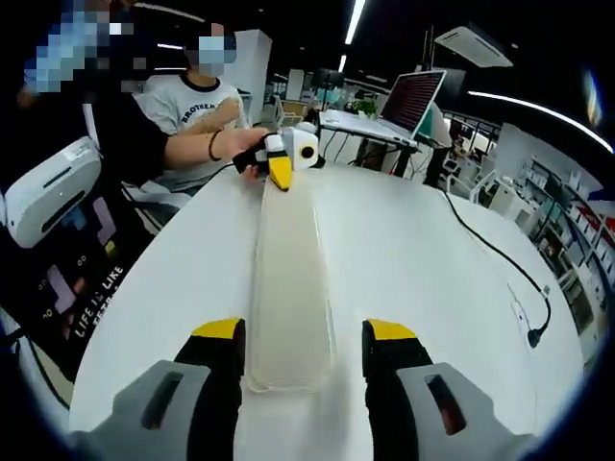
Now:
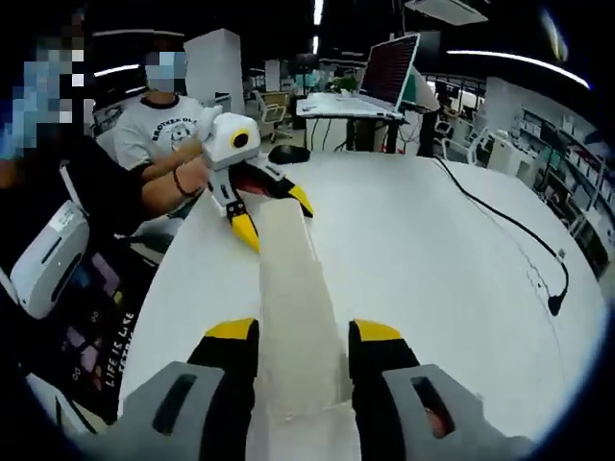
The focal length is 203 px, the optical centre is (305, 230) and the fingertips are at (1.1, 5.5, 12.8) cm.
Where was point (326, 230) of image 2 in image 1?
[331, 234]
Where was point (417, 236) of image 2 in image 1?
[417, 253]
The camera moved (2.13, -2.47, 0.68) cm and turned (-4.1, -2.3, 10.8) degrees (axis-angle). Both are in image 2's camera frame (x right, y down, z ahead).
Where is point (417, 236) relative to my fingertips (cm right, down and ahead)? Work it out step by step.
In image 1: (417, 253)
Lens distortion: large, but it has little effect on this depth
Corrected for the turn = (417, 253) rotated by (4.1, 2.3, -10.8) degrees = (429, 216)
Disparity in y = 216 - 236 = -20 px
Pixels from centre = 216 - 230 = -14 px
Depth = (focal length × move down - pixels from centre × move ahead) / disparity = (203 × (-2.47) - (-14) × 0.68) / (-20) = (-501.41 - (-9.52)) / (-20) = -491.89 / (-20) = 24.6 cm
Right of the camera ≈ 15.2 cm
Down from the camera ≈ 0.9 cm
From the fingertips = (right, down, depth) - fingertips = (15.2, 0.9, 24.6) - (1.1, 5.5, 12.8) = (14.1, -4.6, 11.8) cm
Would closing now pinch that exact spot? no
